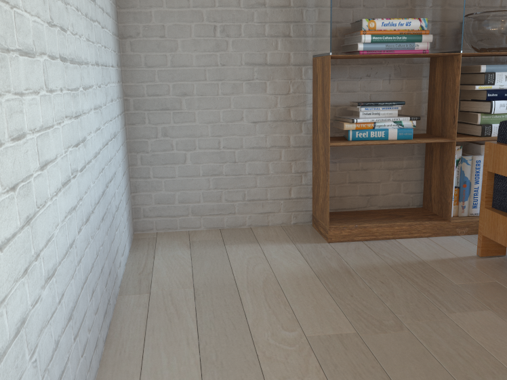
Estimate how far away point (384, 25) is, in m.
2.973
